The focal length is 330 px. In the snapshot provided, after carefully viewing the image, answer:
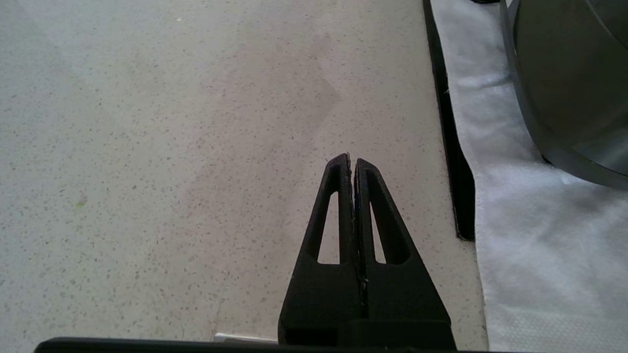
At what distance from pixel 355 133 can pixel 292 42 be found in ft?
0.632

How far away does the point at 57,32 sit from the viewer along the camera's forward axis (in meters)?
0.489

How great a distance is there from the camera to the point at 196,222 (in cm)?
32.1

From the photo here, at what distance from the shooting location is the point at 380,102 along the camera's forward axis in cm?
41.4

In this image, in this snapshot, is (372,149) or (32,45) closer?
(372,149)

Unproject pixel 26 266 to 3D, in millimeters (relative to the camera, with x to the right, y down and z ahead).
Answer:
(-267, 83, 299)

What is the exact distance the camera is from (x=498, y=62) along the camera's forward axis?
41.0cm

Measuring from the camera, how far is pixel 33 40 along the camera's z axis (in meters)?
0.478

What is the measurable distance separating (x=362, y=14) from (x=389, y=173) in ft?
1.010

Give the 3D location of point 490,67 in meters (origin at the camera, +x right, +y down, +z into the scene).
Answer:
(0.225, -0.138, 0.410)

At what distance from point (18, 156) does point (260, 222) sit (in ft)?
0.957

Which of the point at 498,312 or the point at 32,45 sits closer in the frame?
the point at 498,312

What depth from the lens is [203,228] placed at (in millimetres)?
318

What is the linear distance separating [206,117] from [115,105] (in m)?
0.121

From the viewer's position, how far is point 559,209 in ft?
1.050

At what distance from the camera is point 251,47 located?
0.472 m

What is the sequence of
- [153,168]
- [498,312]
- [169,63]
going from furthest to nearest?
1. [169,63]
2. [153,168]
3. [498,312]

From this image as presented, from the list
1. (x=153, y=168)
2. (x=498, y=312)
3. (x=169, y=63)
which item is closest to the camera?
(x=498, y=312)

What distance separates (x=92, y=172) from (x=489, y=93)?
0.467 meters

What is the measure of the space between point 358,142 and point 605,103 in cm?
21.7

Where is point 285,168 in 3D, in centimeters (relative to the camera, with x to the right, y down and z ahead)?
(-3.1, -0.9, 35.5)

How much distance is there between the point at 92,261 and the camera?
301 mm

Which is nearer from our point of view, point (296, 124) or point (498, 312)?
point (498, 312)
